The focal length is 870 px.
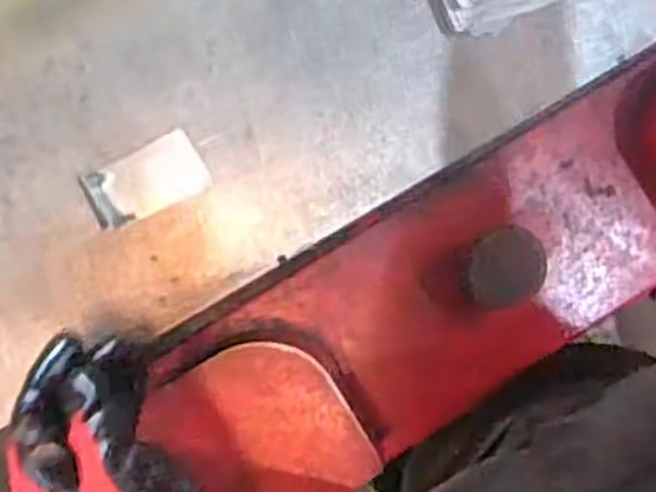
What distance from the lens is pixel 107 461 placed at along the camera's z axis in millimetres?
427

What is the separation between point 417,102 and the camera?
1.777ft

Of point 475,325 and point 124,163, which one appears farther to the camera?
point 475,325

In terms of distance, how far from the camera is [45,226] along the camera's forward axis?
0.548 meters

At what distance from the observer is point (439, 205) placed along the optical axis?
2.134 feet

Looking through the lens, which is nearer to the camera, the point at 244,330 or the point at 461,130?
the point at 461,130

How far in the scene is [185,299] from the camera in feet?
1.788

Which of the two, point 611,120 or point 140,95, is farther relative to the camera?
point 611,120

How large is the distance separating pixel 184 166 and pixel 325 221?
9.0 centimetres

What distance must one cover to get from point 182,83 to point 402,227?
0.192 meters

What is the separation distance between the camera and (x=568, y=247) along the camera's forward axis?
643 millimetres

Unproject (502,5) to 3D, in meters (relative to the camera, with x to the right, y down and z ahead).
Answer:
(0.105, -0.145, 0.511)

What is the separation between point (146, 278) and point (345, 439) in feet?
0.525

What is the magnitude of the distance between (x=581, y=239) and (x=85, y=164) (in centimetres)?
35.1

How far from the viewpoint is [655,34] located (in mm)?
530

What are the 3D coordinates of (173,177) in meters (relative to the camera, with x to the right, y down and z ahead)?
(-0.091, -0.041, 0.541)

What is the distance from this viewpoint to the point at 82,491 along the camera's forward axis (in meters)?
0.427

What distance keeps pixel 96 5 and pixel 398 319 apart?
0.951 ft

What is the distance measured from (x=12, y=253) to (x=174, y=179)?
0.104m

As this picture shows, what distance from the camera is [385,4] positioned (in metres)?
0.541

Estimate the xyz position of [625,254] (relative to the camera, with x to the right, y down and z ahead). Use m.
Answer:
(0.227, 0.007, 0.641)
